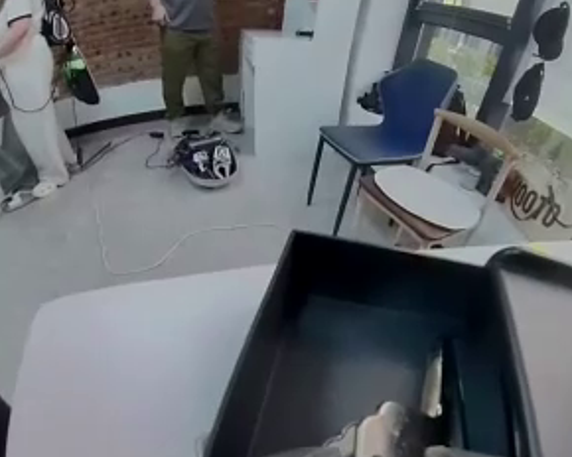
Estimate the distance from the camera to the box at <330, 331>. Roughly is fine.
0.2 meters

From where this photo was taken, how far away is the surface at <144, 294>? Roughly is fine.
0.2 meters

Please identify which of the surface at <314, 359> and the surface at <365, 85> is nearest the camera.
the surface at <314, 359>

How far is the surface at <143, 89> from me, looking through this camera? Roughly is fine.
2.6 meters

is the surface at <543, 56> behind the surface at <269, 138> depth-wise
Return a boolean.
false

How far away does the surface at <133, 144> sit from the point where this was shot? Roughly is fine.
2.4 meters

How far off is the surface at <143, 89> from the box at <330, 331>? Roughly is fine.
3.0 meters

